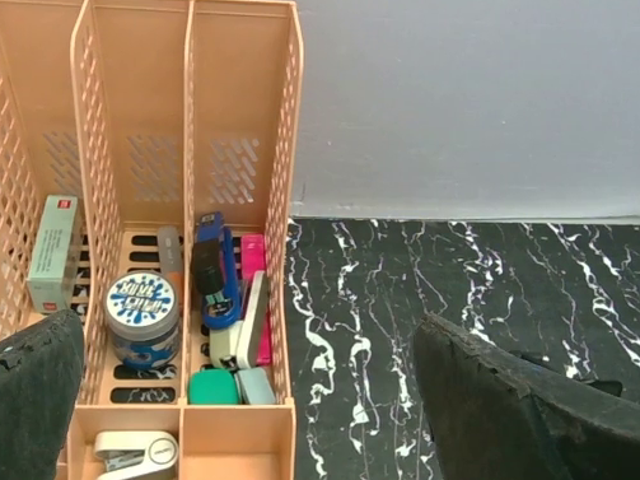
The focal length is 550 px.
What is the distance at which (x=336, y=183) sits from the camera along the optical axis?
671 mm

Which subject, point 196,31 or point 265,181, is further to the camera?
point 265,181

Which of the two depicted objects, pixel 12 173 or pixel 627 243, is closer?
pixel 12 173

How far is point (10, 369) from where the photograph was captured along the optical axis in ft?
0.322

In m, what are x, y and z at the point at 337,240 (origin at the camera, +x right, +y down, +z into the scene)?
(0.019, 0.000, 0.655)

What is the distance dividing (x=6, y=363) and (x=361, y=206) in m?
0.609

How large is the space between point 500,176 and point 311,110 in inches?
10.13

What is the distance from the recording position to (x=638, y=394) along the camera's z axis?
1.876ft

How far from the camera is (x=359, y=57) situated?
0.560m

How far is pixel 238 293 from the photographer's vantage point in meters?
0.528

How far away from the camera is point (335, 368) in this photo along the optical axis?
53.5cm

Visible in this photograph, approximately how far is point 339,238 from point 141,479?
35.7 cm

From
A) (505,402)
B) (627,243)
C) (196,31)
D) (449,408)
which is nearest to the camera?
(505,402)

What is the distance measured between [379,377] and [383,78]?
301 millimetres

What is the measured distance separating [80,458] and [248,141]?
0.317 metres

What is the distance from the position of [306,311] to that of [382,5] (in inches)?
11.98

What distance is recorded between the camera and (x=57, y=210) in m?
0.538

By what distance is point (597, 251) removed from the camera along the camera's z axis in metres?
0.706

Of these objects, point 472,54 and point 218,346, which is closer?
point 218,346

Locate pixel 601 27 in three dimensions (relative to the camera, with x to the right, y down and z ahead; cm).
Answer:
(27.3, -20.8, 57.8)

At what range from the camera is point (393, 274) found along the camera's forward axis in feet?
2.073

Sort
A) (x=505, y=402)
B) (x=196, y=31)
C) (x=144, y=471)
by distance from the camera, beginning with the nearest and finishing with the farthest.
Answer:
1. (x=505, y=402)
2. (x=144, y=471)
3. (x=196, y=31)

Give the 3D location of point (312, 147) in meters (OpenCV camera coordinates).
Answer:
(-0.010, -0.104, 0.628)
